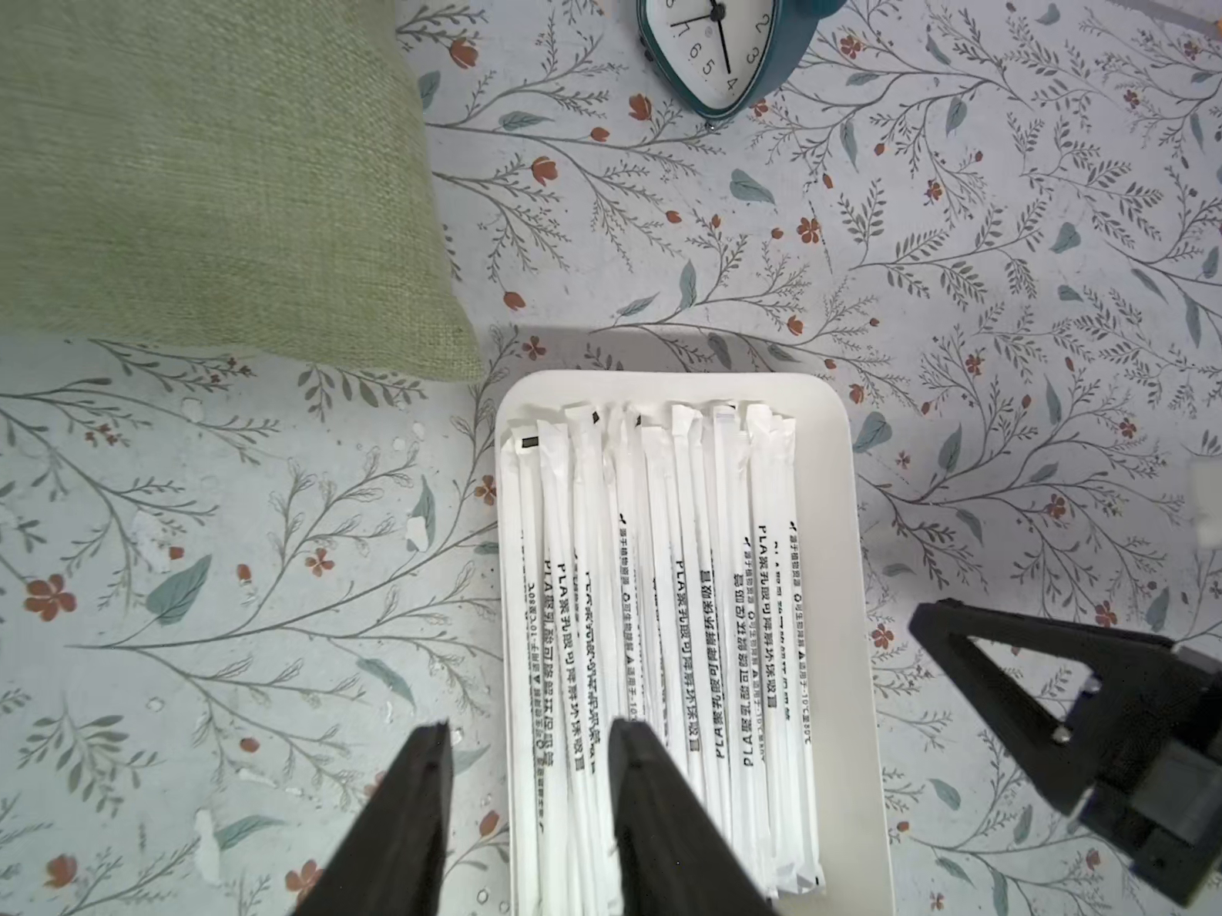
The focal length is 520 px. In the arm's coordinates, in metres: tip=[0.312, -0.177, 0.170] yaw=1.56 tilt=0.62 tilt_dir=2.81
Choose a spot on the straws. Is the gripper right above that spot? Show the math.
Straws: at (679, 601)
Going straight down, the gripper lands at: (471, 609)
Error right in the image ≈ 0.104 m
Error up in the image ≈ 0.002 m
Image right, in the arm's axes = (cos(yaw), sin(yaw)) = (cos(1.56), sin(1.56)) = (0.011, 1.000)
Image up, in the arm's axes = (-sin(yaw), cos(yaw)) = (-1.000, 0.011)
Move = error right × image right + error up × image up = 0.104 × (0.011, 1.000) + 0.002 × (-1.000, 0.011) = (-0.001, 0.104) m
Goal = tip + move = (0.312, -0.177) + (-0.001, 0.104) = (0.311, -0.073) m
Length of the move = √((-0.001)² + 0.104²) = 0.104 m
Lined up (within 0.02 m)? 0.104 ≥ 0.02, so no
